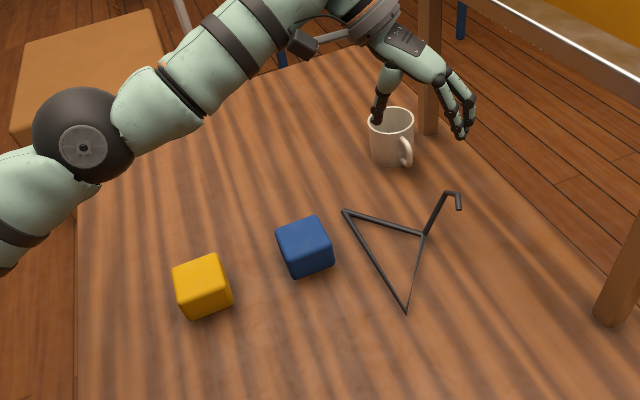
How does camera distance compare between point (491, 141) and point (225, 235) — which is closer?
point (225, 235)

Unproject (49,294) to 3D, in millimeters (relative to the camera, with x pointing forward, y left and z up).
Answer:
(1940, 1097, -383)

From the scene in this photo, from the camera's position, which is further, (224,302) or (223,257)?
(223,257)

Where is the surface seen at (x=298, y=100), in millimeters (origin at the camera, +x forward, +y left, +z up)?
(1186, 53, 247)

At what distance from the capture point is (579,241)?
1754mm

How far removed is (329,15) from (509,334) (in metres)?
0.502

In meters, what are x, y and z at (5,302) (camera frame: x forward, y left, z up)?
(1.944, 1.277, -0.416)

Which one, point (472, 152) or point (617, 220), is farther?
point (617, 220)

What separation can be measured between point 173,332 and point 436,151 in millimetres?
605

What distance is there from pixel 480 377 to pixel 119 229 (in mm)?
710

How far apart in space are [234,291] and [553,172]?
167.6 cm

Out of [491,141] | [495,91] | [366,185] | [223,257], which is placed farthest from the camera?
[495,91]

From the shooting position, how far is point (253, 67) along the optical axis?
0.460 metres

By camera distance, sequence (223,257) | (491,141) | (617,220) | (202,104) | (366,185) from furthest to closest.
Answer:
1. (491,141)
2. (617,220)
3. (366,185)
4. (223,257)
5. (202,104)

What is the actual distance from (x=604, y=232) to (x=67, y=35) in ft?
8.445

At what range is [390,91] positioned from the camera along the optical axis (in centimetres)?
51.8

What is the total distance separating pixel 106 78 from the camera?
200.4 cm

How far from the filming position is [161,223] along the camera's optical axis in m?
0.946

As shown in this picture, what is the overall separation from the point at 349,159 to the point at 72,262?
157.4 cm

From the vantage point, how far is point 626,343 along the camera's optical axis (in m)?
0.650

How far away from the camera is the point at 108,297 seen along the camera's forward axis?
0.834 metres

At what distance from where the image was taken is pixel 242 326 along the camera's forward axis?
754 millimetres

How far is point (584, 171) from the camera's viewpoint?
6.541 feet
